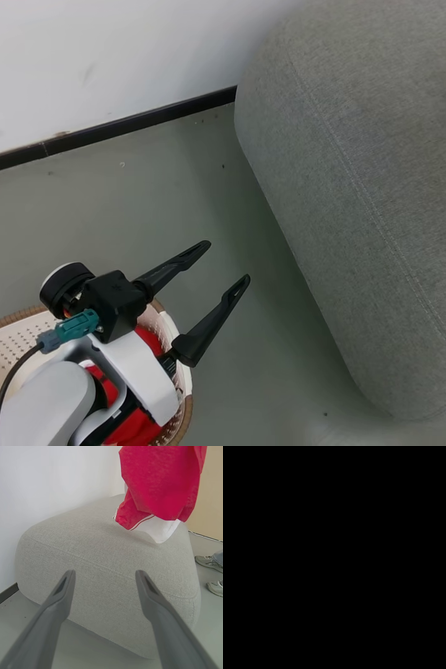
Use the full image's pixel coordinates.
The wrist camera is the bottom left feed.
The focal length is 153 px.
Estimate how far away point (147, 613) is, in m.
0.085
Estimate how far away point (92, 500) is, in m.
0.955
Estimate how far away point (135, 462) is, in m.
0.290
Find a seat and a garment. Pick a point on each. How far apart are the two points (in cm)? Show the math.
Seat: at (102, 548), depth ≈ 39.6 cm
Garment: at (158, 483), depth ≈ 29.5 cm
Offset across the image ≈ 16.7 cm
Depth offset = 39.6 - 29.5 = 10.1 cm
Distance = √(offset across the image² + depth offset²) = √(16.7² + 10.1²) = 19.5 cm
